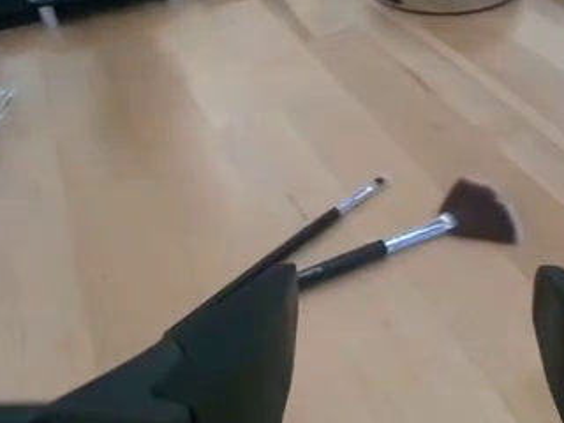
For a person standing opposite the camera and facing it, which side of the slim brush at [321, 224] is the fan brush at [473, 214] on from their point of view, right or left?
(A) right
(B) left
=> B
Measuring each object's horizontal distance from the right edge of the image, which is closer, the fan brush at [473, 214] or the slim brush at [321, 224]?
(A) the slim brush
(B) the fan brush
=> B
